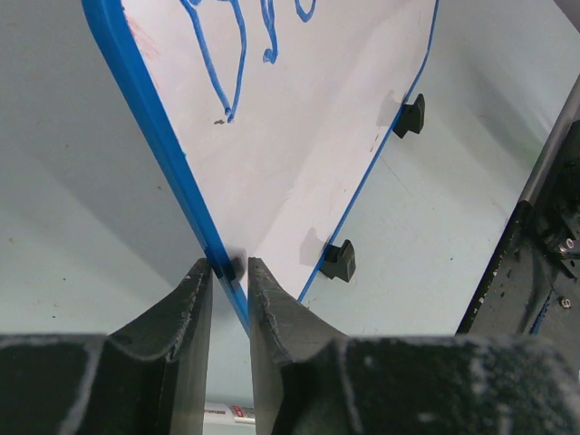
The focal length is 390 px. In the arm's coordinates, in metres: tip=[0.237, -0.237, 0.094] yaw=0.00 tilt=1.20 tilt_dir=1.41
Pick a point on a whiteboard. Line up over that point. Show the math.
Whiteboard: at (265, 92)
Where the gripper would land: (230, 267)
Offset right in the image ≈ -0.001 m
Offset up in the image ≈ 0.054 m
Image right, in the arm's axes = (cos(yaw), sin(yaw)) = (cos(0.00), sin(0.00)) = (1.000, 0.000)
Image up, in the arm's axes = (-sin(yaw), cos(yaw)) = (0.000, 1.000)
Move = offset right * image right + offset up * image up = -0.001 * (1.000, 0.000) + 0.054 * (0.000, 1.000) = (-0.001, 0.054) m
Target = tip + move = (0.237, -0.237) + (-0.001, 0.054) = (0.236, -0.183) m
Distance to move = sqrt((-0.001)^2 + 0.054^2) = 0.054 m
Lined up already (within 0.02 m)? 0.054 >= 0.02, so no
